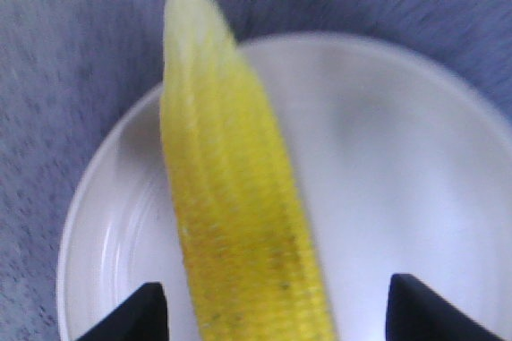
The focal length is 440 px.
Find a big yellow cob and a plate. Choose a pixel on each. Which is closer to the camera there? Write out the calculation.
Big yellow cob: pixel (253, 272), depth ≈ 15.0 cm
Plate: pixel (421, 183), depth ≈ 18.2 cm
Depths: 15.0 < 18.2
Answer: big yellow cob
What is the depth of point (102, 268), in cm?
19.7
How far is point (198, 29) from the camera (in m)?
0.149
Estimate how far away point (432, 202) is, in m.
0.182
